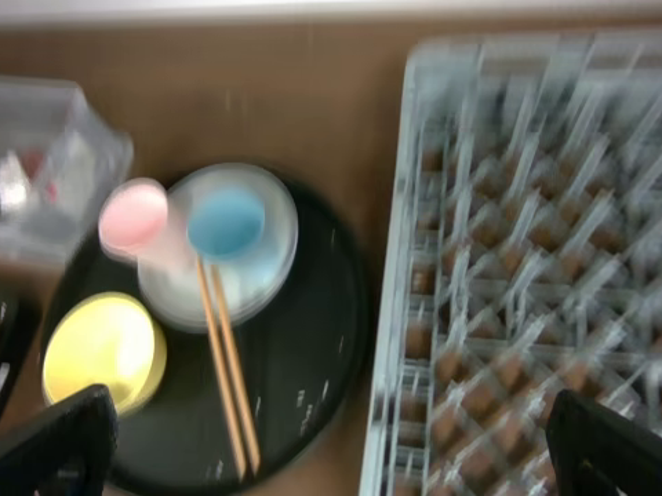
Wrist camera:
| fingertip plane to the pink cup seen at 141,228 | 342 mm |
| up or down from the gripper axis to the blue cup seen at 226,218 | down |
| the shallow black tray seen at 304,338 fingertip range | 357 mm |
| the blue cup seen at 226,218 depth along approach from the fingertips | 347 mm |
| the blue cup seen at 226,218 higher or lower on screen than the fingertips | higher |
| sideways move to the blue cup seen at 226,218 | 101 mm to the left |
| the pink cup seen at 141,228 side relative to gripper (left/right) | left |
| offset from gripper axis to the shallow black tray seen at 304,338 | 23 mm to the left and 197 mm down |
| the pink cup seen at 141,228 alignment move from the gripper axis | 187 mm to the left and 97 mm down |
